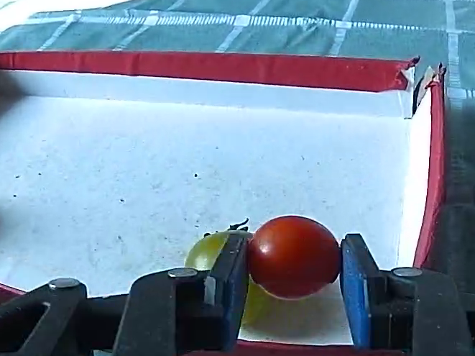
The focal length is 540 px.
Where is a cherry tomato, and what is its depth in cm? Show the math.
Pixel: (292, 254)
Opposite edges: (294, 216), (294, 298)
Span in pixels = 298 − 216 = 82 px
Physical span ≈ 2.2 cm
Distance from the camera = focal length × physical span / span in pixels = 540 × 2.2 / 82 = 14.5 cm
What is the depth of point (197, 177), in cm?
27.4
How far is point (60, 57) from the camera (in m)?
0.347
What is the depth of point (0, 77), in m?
0.361
